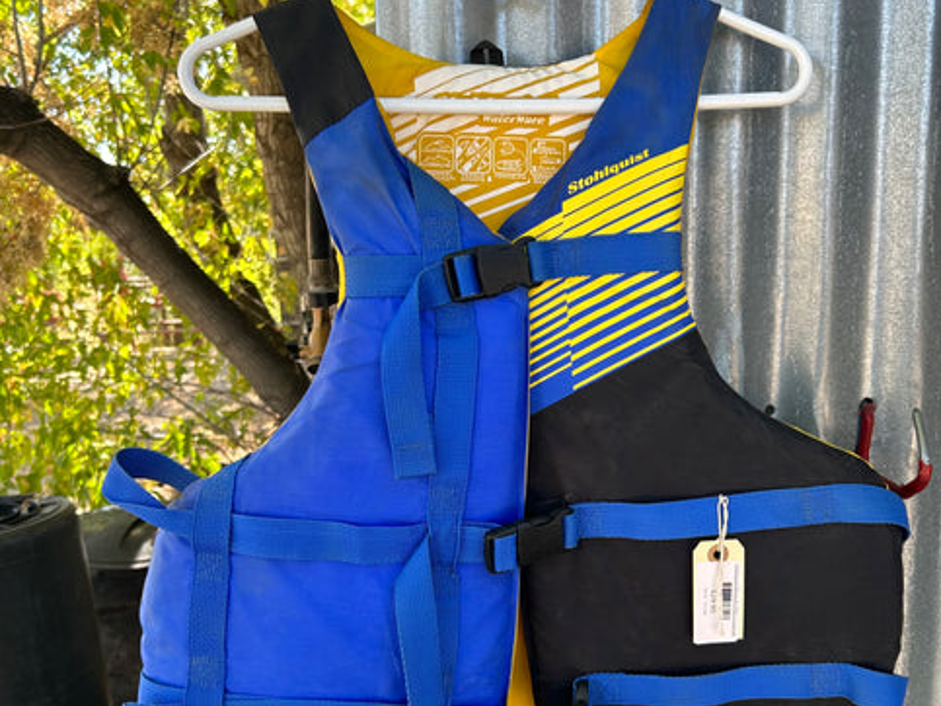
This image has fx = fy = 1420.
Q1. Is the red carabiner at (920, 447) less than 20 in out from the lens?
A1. no

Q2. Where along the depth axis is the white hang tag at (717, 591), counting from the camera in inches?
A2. That's 36.3 in.

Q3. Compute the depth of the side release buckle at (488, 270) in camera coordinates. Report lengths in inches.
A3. 35.2 in, roughly.

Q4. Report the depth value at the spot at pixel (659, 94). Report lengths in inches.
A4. Close to 36.8 in.

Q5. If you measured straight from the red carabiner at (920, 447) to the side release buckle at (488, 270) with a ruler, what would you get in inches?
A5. I get 13.5 in.

